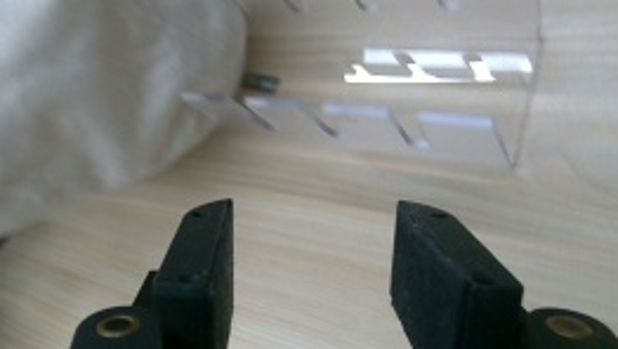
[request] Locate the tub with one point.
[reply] Tub not visible.
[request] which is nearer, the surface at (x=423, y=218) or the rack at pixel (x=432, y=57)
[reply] surface at (x=423, y=218)
